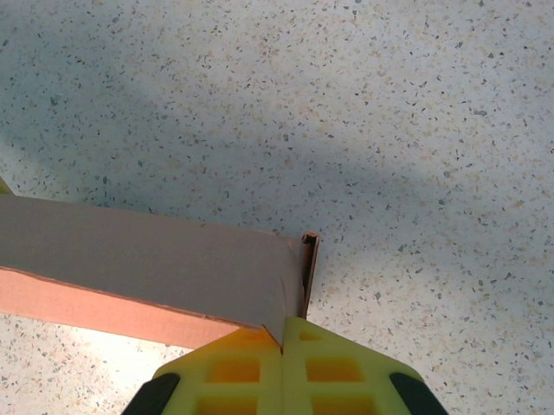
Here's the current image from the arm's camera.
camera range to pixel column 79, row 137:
23.2 centimeters
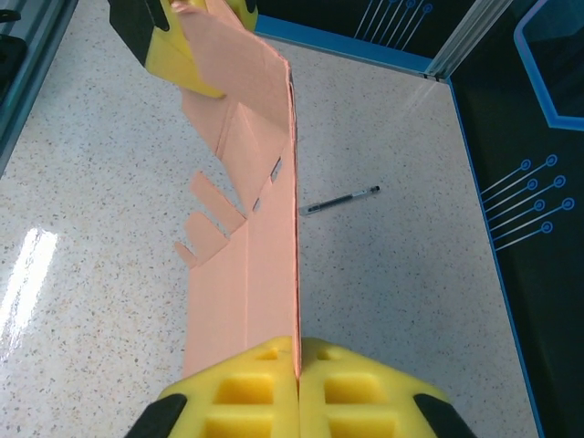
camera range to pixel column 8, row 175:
42.3 centimeters
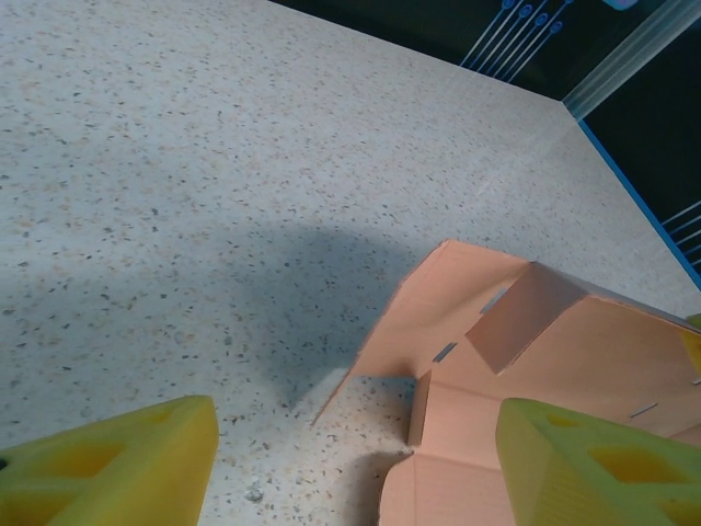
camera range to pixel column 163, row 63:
30.2 centimeters
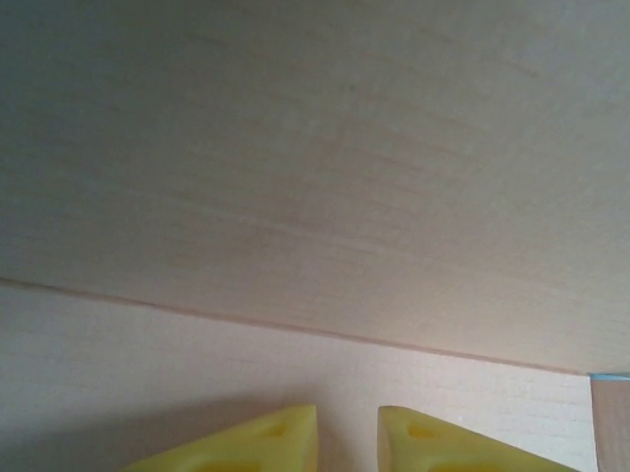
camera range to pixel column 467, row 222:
6.4 centimeters
